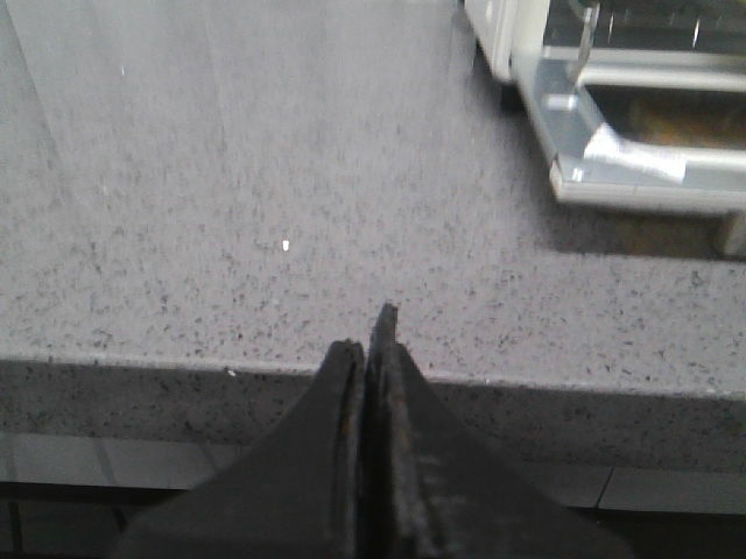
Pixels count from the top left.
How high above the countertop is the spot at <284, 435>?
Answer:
The spot at <284, 435> is 6.6 centimeters above the countertop.
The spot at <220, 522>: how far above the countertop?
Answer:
Measured up from the countertop, the spot at <220, 522> is at 7.8 centimeters.
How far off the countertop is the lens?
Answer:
The lens's height over the countertop is 13.2 centimeters.
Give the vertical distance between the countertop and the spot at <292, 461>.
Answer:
Relative to the countertop, the height of the spot at <292, 461> is 7.0 centimeters.
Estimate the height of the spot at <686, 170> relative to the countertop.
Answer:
Measured up from the countertop, the spot at <686, 170> is at 3.5 centimeters.
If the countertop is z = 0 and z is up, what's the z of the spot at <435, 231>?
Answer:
Relative to the countertop, the height of the spot at <435, 231> is 0.0 centimeters.
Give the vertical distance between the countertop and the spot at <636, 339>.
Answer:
The spot at <636, 339> is 0.0 centimeters above the countertop.
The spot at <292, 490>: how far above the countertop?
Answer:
Measured up from the countertop, the spot at <292, 490> is at 7.4 centimeters.
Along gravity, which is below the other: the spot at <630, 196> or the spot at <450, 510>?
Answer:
Of the spot at <630, 196> and the spot at <450, 510>, the spot at <630, 196> is lower.
